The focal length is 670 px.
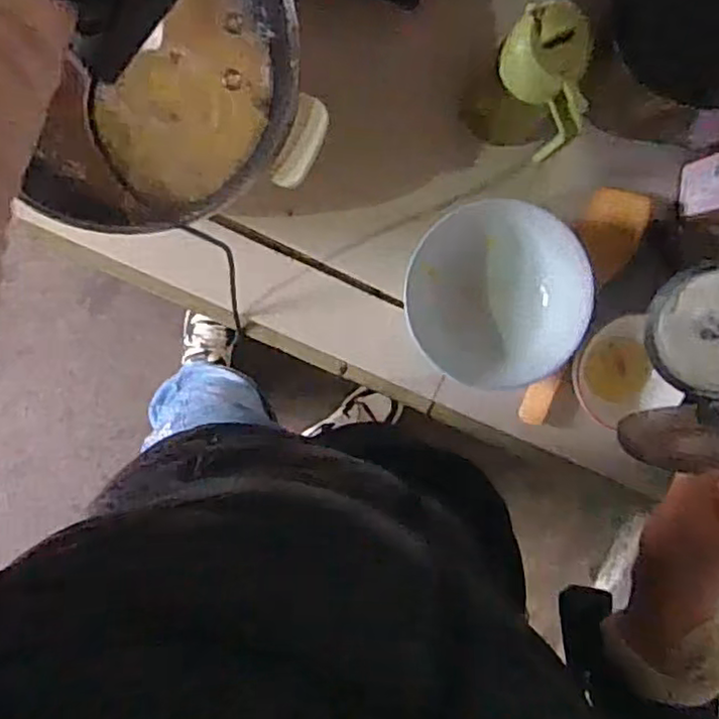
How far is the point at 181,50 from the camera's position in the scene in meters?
0.58

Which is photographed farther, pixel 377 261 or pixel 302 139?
pixel 377 261

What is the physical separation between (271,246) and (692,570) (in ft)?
1.52

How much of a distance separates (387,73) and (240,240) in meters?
0.21

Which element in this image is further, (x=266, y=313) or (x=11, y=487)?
(x=11, y=487)

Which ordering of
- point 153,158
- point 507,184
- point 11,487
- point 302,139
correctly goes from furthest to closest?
point 11,487, point 507,184, point 153,158, point 302,139

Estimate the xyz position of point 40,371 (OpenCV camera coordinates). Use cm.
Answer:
(-59.4, 2.5, 128.0)

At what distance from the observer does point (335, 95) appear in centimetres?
66.6

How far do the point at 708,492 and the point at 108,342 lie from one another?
1.18m

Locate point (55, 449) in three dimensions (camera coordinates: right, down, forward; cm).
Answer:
(-58.0, 17.4, 130.0)

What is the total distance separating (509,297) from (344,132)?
0.23m

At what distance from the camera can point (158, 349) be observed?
1.35m

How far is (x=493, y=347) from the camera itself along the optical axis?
26.26 inches

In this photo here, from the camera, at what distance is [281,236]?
66.5 centimetres

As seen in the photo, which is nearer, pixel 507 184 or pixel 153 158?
pixel 153 158

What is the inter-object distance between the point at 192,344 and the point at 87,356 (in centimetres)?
23.6

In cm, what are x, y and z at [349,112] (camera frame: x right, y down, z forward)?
(-0.9, -23.9, 67.2)

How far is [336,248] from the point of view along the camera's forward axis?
0.68 meters

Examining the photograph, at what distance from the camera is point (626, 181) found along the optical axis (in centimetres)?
69.2

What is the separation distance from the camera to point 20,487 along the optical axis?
1.28 metres

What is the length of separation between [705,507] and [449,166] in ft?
1.40

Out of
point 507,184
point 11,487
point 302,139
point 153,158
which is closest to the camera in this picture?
point 302,139

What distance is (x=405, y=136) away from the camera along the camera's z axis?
677 millimetres
